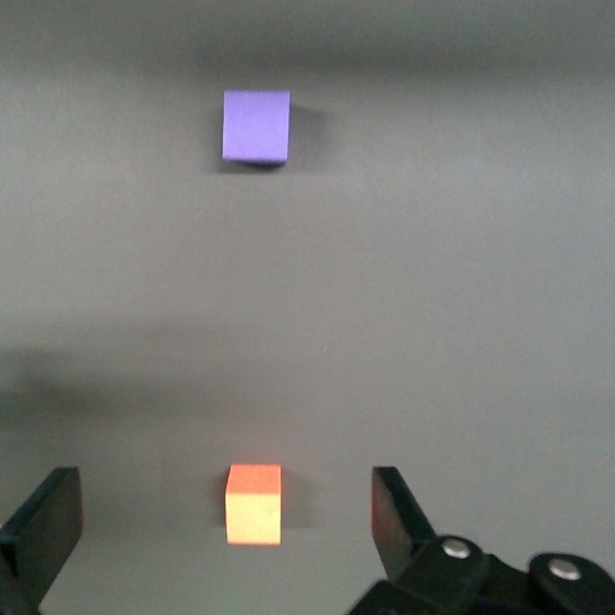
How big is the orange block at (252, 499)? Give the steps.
Physical span ≈ 8.5 cm
Opposite edges: (252, 544), (253, 466)
Apparent span = sqrt((253 - 252)^2 + (544 - 466)^2) = 78 px
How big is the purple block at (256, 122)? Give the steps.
Physical span ≈ 6.5 cm
Opposite edges: (256, 91), (256, 163)
Apparent span = 163 - 91 = 72 px
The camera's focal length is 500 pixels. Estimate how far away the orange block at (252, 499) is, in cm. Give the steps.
Distance from the camera = focal length * physical span / apparent span = 500 * 8.5 / 78 = 54.5 cm
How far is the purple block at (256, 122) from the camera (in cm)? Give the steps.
Distance from the camera = focal length * physical span / apparent span = 500 * 6.5 / 72 = 45.1 cm
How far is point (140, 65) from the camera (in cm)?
51.5
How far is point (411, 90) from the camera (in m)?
0.503
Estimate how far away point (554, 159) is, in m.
0.509
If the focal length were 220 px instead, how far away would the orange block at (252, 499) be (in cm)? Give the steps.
Distance from the camera = focal length * physical span / apparent span = 220 * 8.5 / 78 = 24.0 cm
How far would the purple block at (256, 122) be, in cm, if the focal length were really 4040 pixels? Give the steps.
Distance from the camera = focal length * physical span / apparent span = 4040 * 6.5 / 72 = 364.7 cm
